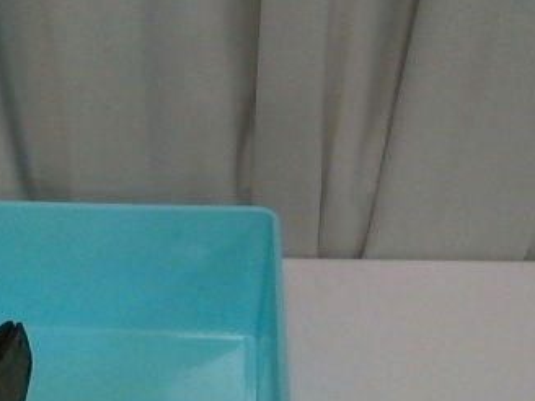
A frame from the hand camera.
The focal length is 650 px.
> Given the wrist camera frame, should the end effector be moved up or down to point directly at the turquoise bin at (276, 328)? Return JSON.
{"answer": "down"}
